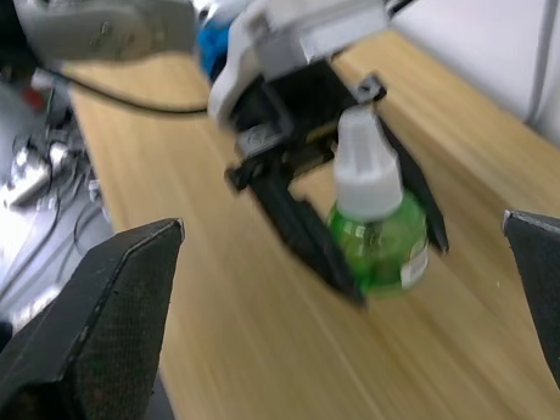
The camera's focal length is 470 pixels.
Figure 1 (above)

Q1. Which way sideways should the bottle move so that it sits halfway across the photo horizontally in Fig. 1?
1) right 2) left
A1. 2)

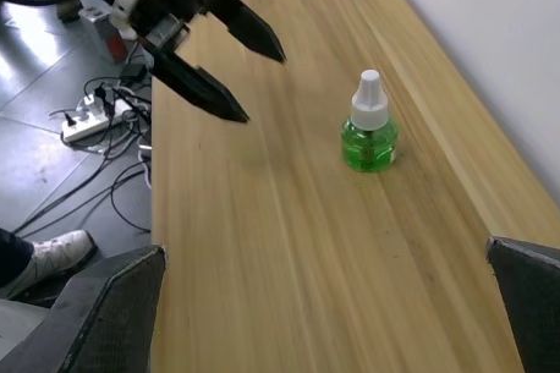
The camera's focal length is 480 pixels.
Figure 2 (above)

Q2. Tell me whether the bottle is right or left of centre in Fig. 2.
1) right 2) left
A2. 1)

